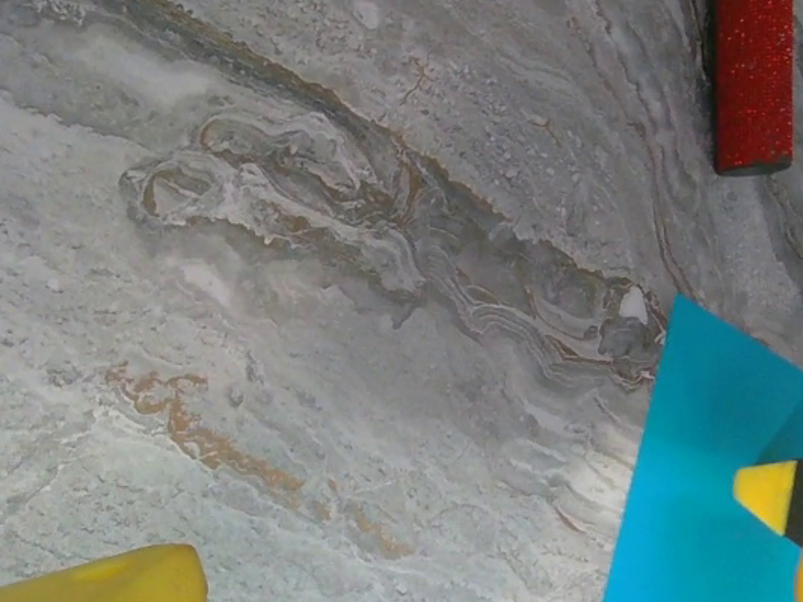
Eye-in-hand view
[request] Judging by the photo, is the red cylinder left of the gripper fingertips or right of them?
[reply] right
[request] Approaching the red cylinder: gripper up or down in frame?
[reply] up
